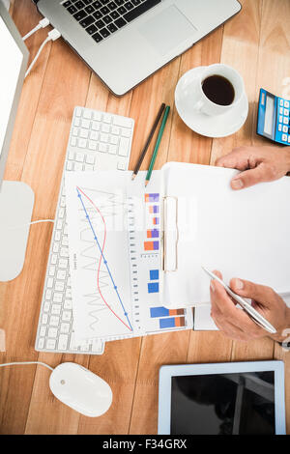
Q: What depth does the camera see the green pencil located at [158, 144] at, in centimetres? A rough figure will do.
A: 76 centimetres
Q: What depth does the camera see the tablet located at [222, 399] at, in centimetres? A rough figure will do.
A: 73 centimetres
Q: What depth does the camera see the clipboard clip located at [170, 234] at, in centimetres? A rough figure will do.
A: 64 centimetres
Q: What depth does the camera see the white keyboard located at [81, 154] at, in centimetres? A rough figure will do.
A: 75 centimetres
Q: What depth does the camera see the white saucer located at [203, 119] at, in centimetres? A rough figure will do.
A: 75 centimetres
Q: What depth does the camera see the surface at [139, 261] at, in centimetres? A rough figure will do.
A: 74 centimetres
